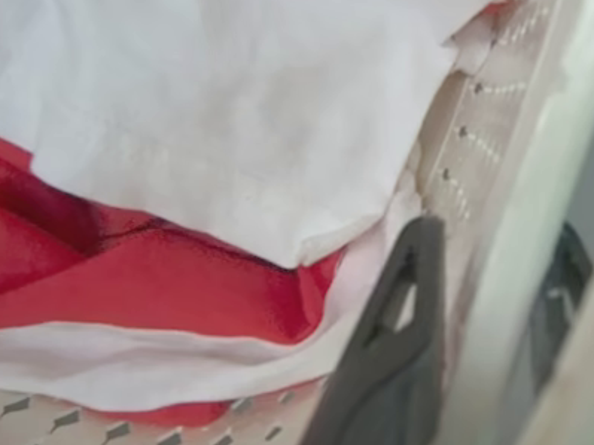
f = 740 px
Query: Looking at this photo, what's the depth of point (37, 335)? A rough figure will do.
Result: 228mm
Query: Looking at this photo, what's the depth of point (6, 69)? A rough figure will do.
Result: 217mm
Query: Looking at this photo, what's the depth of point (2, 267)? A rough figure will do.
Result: 228mm
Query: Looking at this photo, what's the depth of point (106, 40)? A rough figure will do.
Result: 208mm
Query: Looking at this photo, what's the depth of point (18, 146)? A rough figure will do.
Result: 219mm
